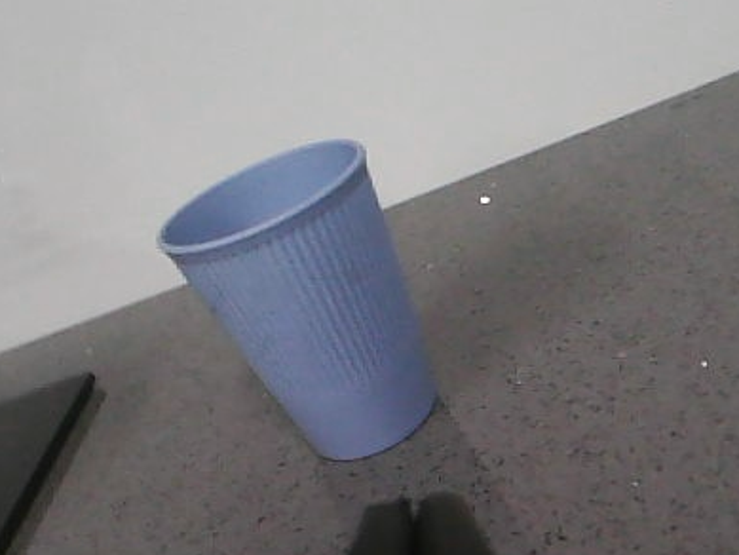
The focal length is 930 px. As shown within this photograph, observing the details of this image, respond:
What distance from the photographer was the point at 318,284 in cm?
31.9

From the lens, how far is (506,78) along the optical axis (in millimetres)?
573

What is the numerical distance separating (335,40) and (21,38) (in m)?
0.183

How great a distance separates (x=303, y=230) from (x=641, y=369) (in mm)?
136

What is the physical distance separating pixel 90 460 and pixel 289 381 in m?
0.164

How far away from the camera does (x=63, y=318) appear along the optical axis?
0.646m

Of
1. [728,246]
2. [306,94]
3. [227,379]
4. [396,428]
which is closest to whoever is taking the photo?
[396,428]

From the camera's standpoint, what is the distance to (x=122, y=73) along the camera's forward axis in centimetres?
57.5

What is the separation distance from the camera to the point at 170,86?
578mm

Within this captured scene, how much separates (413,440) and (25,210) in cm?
36.0

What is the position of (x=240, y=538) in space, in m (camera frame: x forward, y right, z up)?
(0.350, -0.048, -0.098)

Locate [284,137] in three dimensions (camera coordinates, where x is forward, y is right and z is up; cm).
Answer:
(59.2, -5.3, 8.7)

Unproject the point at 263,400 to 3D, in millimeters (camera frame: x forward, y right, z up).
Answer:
(442, -50, -58)

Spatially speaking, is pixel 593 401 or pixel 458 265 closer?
pixel 593 401

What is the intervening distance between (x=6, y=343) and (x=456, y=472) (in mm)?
426

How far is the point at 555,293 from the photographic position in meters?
0.417

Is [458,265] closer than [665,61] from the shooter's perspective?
Yes

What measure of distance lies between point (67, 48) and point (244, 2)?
108mm

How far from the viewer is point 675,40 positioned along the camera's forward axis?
55.5cm

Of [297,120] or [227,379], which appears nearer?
[227,379]

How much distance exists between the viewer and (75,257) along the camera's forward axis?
0.626 meters

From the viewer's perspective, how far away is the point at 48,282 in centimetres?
63.4

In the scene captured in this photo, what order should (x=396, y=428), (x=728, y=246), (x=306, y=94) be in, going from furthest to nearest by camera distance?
(x=306, y=94) → (x=728, y=246) → (x=396, y=428)
